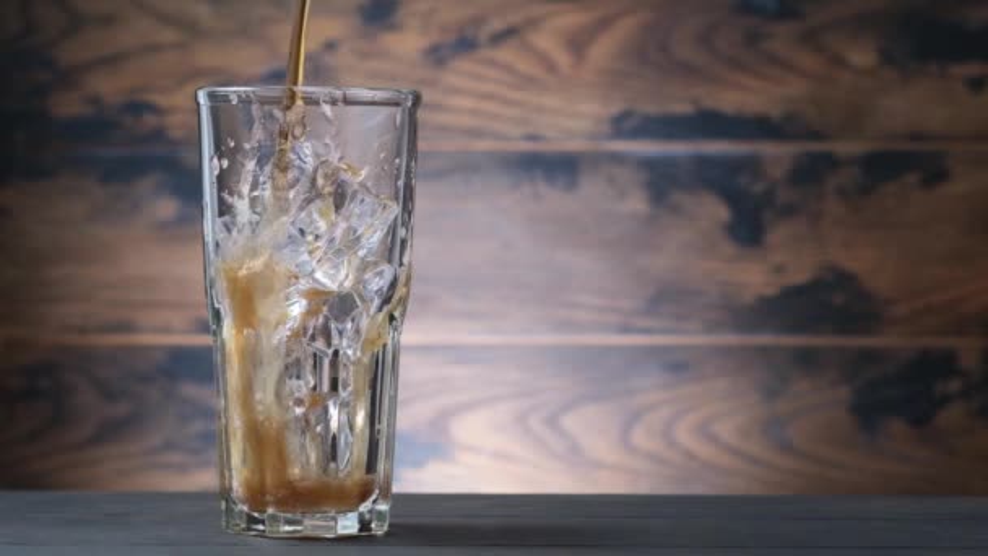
How broad is the clear glass tumbler @ <307, 299>? (in centimetres) roughly 7.1 centimetres
How long is the glass base @ <306, 522> in actual size? (in centimetres) roughly 5.8 centimetres
How far does the camera sit from the glass rim @ <309, 95>? (in centimetres) roughly 78.8 centimetres
